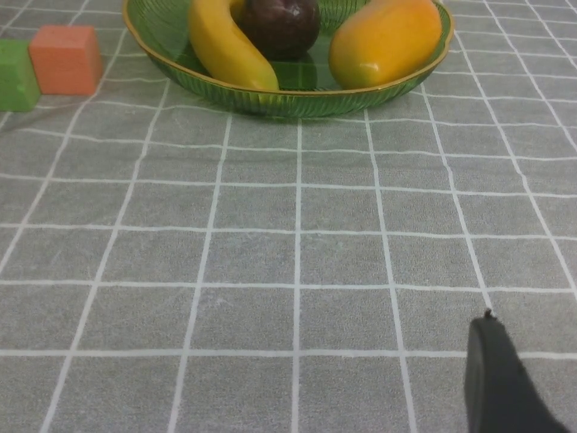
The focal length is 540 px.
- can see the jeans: no
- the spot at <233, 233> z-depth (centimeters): 30
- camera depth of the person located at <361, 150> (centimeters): not in frame
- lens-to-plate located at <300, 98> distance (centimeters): 36
